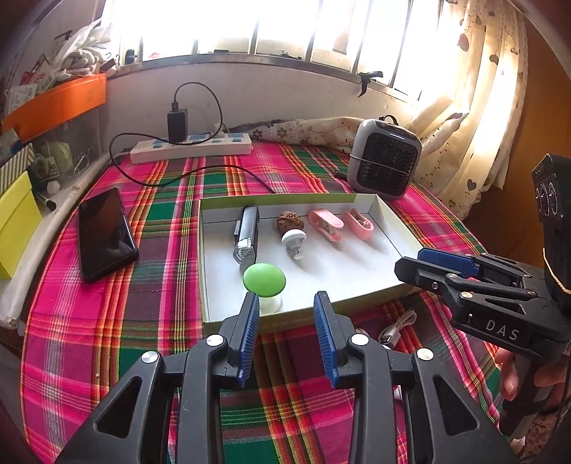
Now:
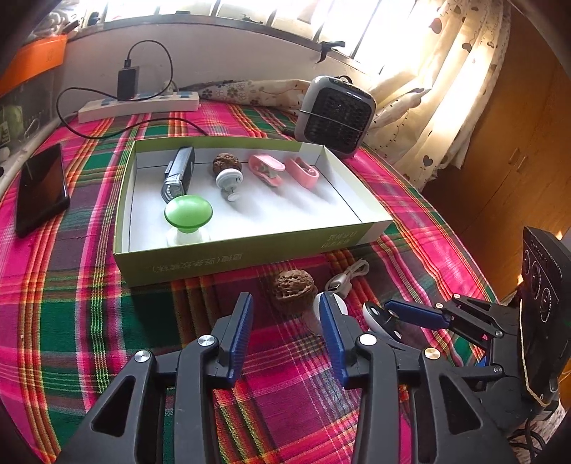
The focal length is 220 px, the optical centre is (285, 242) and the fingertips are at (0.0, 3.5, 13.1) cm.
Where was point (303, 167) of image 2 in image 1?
[358, 219]
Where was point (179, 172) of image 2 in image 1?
[249, 236]
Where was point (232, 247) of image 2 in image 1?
[304, 313]
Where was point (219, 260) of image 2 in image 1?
[292, 321]
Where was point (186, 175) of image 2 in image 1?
[255, 238]
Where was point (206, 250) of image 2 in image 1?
[283, 317]
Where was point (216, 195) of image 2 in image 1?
[283, 254]
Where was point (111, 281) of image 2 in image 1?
[193, 335]
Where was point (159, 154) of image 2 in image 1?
[224, 211]
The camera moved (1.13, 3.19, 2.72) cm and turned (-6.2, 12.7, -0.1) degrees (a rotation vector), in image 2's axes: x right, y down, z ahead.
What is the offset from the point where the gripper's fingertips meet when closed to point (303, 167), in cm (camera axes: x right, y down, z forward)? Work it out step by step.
In image 1: (358, 219)
Lens distortion: too large to triangulate
Depth by eye: about 26.5 cm
Right of the camera: about 2.2 cm
Down from the camera: about -9.5 cm
From the fingertips = (right, down, depth) - fingertips = (2.2, -9.5, 26.5) - (0.0, 3.5, 13.1) = (2.2, -13.0, 13.4) cm
Is that point where the fingertips would close? no
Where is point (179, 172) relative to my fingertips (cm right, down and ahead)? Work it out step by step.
In image 1: (249, 236)
Lens distortion: too large to triangulate
Depth by eye: about 16.2 cm
Right of the camera: about -8.9 cm
Down from the camera: about -5.8 cm
From the fingertips = (right, down, depth) - fingertips = (-8.9, -5.8, 16.2) - (0.0, 3.5, 13.1) = (-8.9, -9.3, 3.1) cm
Is that point where the fingertips would close? no
